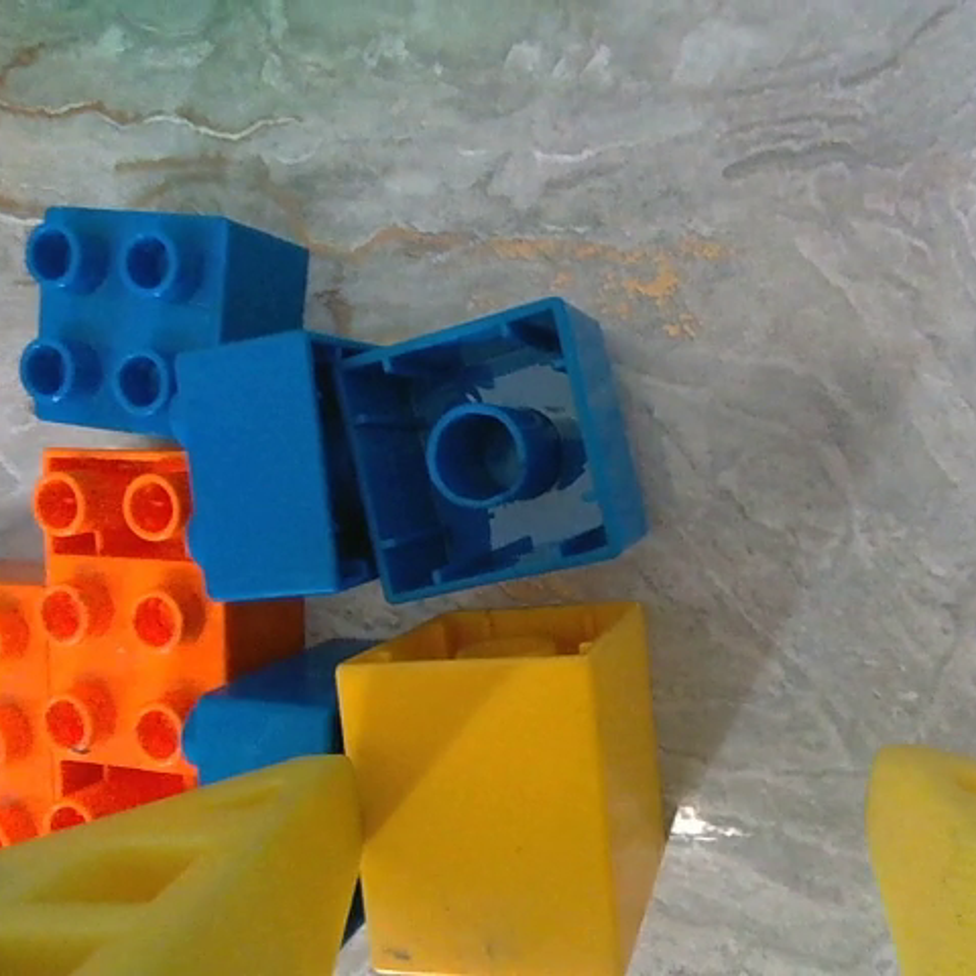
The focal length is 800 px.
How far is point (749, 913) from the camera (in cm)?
11.6
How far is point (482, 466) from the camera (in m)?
0.107
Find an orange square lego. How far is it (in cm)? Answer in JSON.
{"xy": [1, 661], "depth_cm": 11.8}
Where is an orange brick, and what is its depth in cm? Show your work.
Pixel: (141, 639)
Endpoints: (145, 769), (182, 562)
Apparent size = √((182 − 145)² + (769 − 562)²) = 210 px
Physical size ≈ 3.0 cm
Depth = focal length × physical size ÷ apparent size = 800 × 3.0 ÷ 210 = 11.4 cm
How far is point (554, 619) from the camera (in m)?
0.114
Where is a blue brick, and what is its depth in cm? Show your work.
Pixel: (141, 289)
Endpoints: (155, 433), (169, 214)
Apparent size = √((169 − 155)² + (433 − 214)²) = 219 px
Physical size ≈ 3.1 cm
Depth = focal length × physical size ÷ apparent size = 800 × 3.1 ÷ 219 = 11.3 cm
